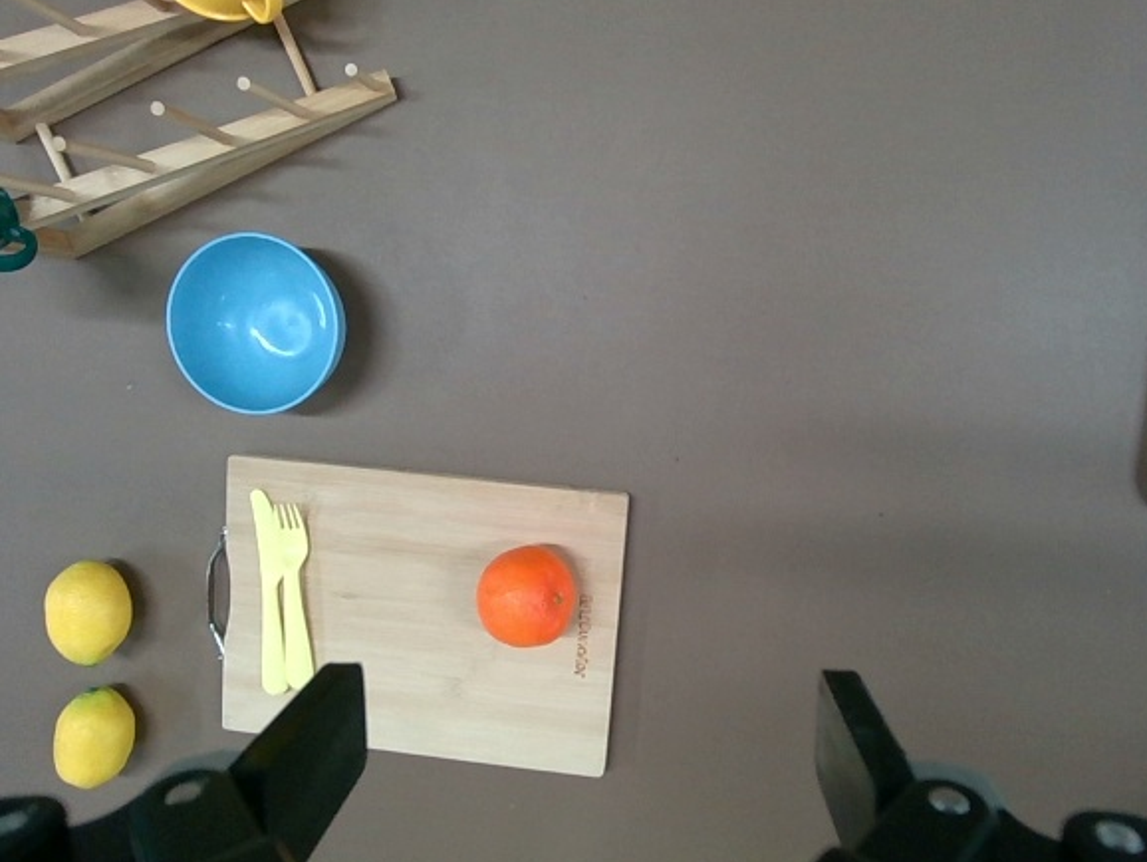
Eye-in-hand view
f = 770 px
<question>Not the length, the width: how wide is the orange seen at (526,592)?</question>
<answer>2.9 inches</answer>
<question>What is the depth value of the cutting board seen at (403,543)?</question>
<answer>24.5 inches</answer>
<question>The blue bowl width?</question>
<answer>5.2 inches</answer>
<question>need distance the blue bowl seen at (253,308) to the orange seen at (526,592)</question>
<answer>12.5 inches</answer>
